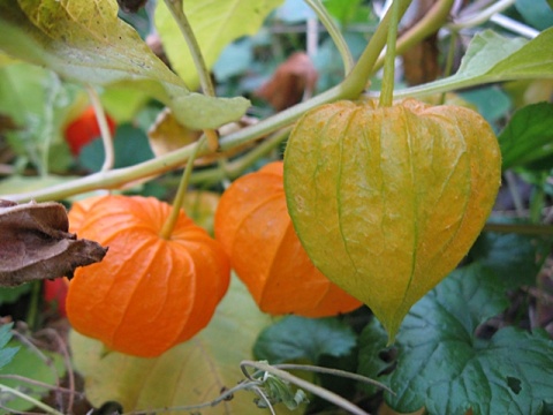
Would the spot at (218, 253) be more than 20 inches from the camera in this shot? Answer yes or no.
No.
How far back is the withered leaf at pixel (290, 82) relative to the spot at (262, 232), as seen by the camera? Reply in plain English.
The withered leaf at pixel (290, 82) is 7.7 inches farther back.
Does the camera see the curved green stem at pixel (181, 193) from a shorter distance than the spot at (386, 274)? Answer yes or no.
No.
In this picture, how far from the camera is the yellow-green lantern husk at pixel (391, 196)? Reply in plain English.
Its depth is about 8.1 inches.
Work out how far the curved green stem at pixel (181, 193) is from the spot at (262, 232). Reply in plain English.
Around 1.0 inches.
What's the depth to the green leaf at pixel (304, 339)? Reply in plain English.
Maybe 11.4 inches.
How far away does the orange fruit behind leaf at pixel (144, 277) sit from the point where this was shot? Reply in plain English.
I'd say 9.7 inches.
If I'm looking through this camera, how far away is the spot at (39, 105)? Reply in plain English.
I'd estimate 17.7 inches.
